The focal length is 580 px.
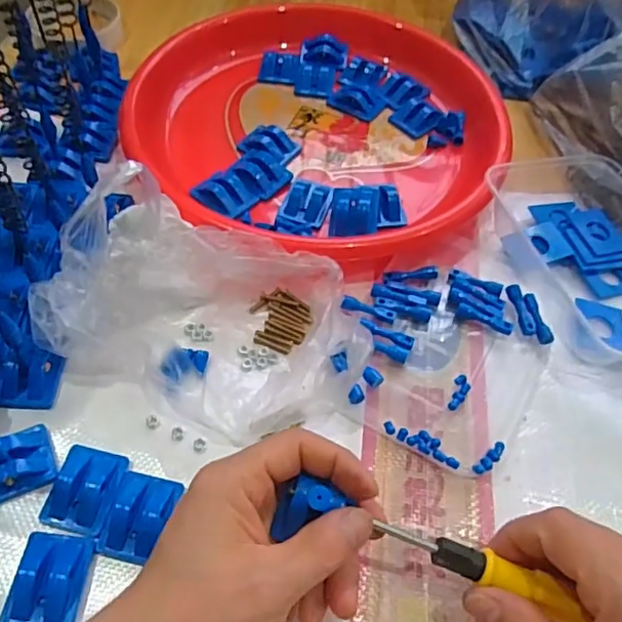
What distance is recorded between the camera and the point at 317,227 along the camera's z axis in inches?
16.78

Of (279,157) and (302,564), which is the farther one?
(279,157)

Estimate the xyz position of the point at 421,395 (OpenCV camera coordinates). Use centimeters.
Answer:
(6.8, 5.2, 36.0)

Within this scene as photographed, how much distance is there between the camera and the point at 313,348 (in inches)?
13.45

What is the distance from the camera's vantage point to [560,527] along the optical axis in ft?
0.815

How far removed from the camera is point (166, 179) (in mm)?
431

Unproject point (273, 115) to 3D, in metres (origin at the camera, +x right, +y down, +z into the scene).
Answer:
(-0.033, -0.170, 0.505)

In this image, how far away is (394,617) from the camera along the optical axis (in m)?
0.286

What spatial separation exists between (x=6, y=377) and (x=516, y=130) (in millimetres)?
455

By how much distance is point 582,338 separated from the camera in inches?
15.36

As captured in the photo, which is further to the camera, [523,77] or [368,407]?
[523,77]

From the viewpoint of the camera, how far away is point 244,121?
500 mm

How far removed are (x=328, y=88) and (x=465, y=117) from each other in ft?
0.407

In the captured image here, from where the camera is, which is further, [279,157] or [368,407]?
[279,157]

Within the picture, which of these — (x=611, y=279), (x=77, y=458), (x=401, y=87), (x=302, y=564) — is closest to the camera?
(x=302, y=564)

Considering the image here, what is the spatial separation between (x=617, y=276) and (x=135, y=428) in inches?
13.71

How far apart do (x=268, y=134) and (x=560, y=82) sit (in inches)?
10.03

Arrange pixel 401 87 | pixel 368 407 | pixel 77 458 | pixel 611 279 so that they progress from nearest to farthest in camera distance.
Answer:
pixel 77 458
pixel 368 407
pixel 611 279
pixel 401 87

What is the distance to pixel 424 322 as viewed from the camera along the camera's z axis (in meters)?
0.386

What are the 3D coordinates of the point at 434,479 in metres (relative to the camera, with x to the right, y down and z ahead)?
(0.070, 0.095, 0.329)

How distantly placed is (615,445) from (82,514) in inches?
11.98

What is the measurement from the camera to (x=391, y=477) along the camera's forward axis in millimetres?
329

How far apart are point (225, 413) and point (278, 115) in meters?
0.283
